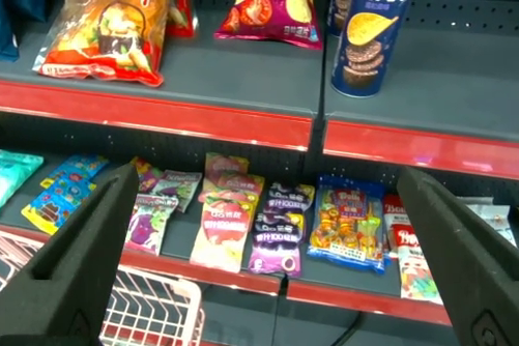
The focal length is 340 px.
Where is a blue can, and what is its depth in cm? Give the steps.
Position in the image: (375, 16)
Opposite edges: (341, 36), (390, 52)
Size in the image = √((390 − 341)² + (52 − 36)²) = 52 px
Physical size ≈ 6.0 cm
Depth = focal length × physical size ÷ size in the image = 340 × 6.0 ÷ 52 = 39.2 cm
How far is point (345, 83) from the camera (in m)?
0.429
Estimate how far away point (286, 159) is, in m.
0.852
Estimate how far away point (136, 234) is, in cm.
74.3
